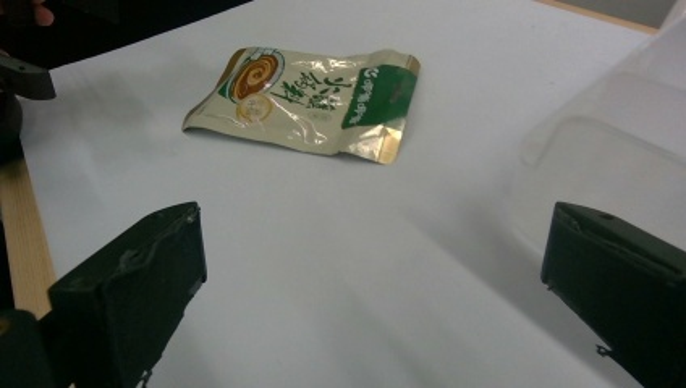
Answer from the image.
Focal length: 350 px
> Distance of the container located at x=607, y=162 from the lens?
12.7 centimeters
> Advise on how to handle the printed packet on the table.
Grip it gently across its narrower direction, so the flexible packaging doesn't get crushed or torn.
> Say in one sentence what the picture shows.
An open, dark two-fingered gripper is over a white table holding a shiny printed food packet and a translucent plastic container.
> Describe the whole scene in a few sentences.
A shiny cream, gold and green food packet with Asian-style lettering lies on a white tabletop, with a translucent plastic container at the right edge. Two dark gripper fingers reach in from the lower left and lower right, with nothing held between them. Part of a dark object and a strip of light wood-coloured edging can be seen on the left.
